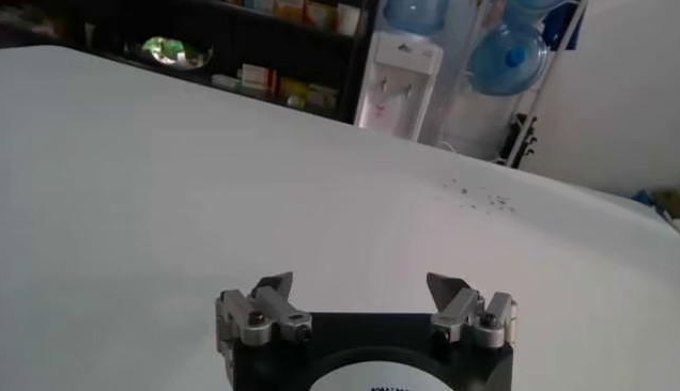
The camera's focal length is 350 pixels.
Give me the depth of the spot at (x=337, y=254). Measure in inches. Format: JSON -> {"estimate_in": 13.4}
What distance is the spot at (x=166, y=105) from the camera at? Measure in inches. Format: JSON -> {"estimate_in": 22.8}
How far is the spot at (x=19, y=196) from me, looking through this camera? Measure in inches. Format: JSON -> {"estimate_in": 12.8}
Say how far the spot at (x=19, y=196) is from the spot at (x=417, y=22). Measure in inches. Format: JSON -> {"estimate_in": 57.9}
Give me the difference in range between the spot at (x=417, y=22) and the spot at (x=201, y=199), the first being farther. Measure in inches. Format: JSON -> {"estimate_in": 42.3}
